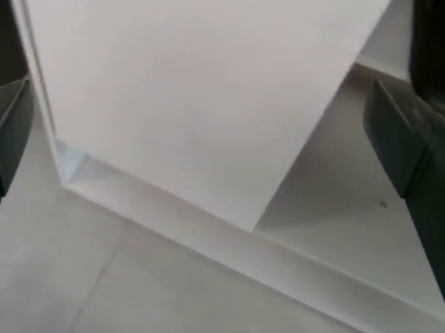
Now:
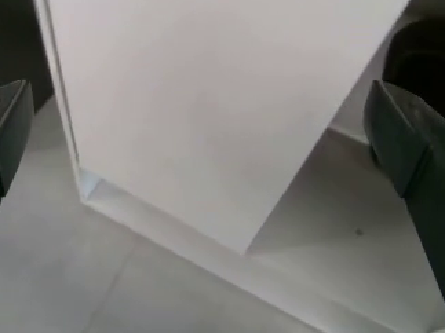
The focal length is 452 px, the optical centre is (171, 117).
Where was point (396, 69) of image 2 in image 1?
out of view
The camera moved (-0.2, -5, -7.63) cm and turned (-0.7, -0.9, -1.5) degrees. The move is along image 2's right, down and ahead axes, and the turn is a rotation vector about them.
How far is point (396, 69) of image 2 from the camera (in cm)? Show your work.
Same point in image 1: out of view, so can't triangulate
Depth by eye ≈ 43.5 cm
